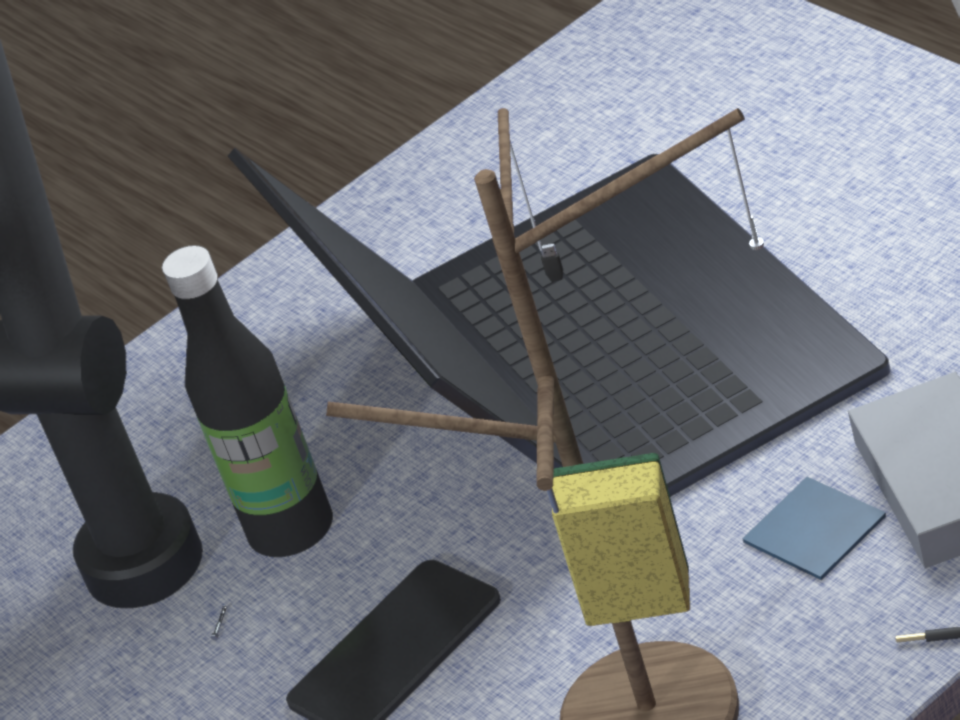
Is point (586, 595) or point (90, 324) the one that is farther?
point (90, 324)

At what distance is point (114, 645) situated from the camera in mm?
2003

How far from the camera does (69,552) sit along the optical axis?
2.083 m

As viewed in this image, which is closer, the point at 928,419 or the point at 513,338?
the point at 928,419

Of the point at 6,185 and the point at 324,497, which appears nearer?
the point at 6,185

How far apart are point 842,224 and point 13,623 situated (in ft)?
2.071

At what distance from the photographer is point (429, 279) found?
2.191 meters

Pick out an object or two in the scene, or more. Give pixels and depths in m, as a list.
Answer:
- laptop (616,326): 2.102 m
- tile (814,528): 1.922 m

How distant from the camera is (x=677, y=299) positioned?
6.916 feet

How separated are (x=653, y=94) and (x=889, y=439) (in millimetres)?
477

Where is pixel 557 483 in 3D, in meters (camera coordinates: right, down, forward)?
(0.041, 0.065, 1.623)

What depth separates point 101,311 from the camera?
361.6 cm

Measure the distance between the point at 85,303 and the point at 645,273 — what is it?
1.607 metres

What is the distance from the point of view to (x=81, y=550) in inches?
79.80

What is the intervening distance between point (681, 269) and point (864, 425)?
0.239m

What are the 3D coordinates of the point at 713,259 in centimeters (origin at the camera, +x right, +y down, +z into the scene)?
(16.2, -7.0, 213.1)

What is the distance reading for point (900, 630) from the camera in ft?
6.053

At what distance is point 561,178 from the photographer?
7.424 feet
